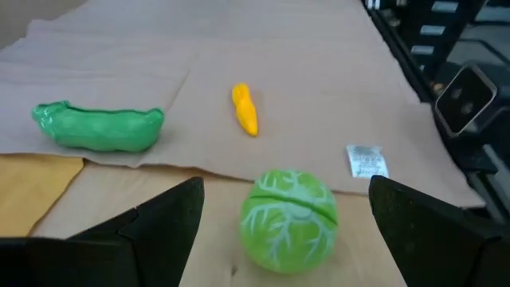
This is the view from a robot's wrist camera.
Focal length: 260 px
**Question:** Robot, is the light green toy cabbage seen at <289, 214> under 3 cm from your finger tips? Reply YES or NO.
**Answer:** YES

